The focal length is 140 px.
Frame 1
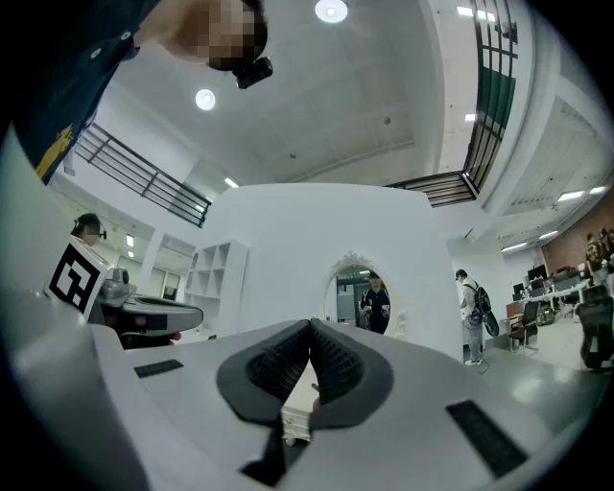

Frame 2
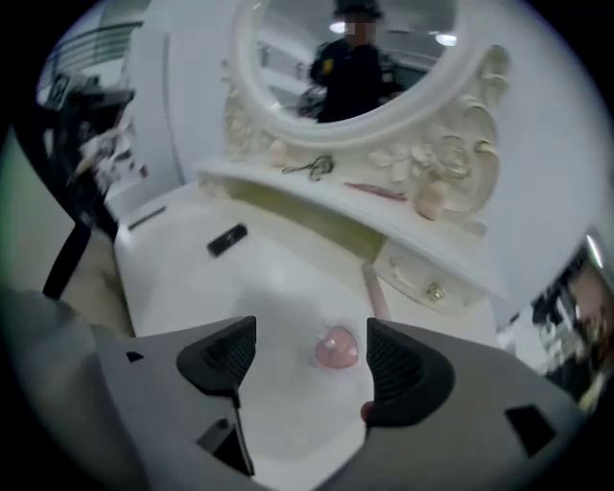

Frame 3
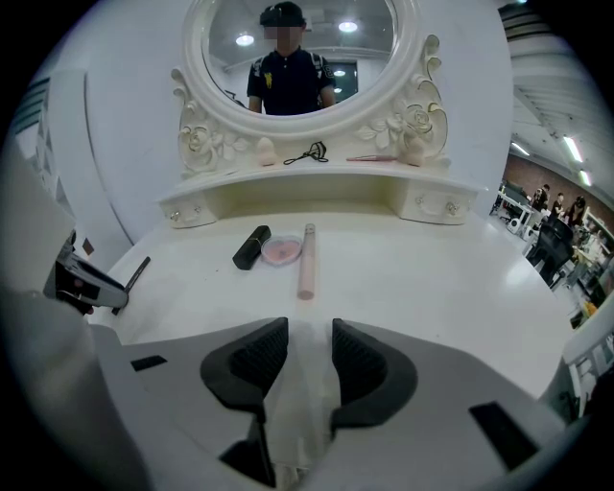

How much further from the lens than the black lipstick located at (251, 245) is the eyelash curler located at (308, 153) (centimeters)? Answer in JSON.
{"value_cm": 9}

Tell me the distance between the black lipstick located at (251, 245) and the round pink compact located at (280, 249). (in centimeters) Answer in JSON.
{"value_cm": 4}

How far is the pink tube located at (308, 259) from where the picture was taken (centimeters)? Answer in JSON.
{"value_cm": 16}

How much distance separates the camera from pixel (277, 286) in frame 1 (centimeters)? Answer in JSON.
{"value_cm": 135}

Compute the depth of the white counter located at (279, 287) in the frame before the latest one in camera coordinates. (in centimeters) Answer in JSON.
{"value_cm": 18}

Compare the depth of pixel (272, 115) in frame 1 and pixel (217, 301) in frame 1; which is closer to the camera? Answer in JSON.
{"value": "pixel (217, 301) in frame 1"}

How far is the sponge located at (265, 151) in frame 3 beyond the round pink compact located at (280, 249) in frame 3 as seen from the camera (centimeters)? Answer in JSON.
{"value_cm": 7}

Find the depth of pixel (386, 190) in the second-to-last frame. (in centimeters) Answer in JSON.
{"value_cm": 21}

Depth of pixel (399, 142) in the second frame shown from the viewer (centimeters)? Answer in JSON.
{"value_cm": 18}

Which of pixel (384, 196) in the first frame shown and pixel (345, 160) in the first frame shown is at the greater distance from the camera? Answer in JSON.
{"value": "pixel (345, 160) in the first frame shown"}

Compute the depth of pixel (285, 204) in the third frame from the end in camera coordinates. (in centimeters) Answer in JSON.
{"value_cm": 179}

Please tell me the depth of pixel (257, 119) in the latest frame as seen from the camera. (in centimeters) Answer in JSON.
{"value_cm": 23}

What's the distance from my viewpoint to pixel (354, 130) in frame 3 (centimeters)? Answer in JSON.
{"value_cm": 24}

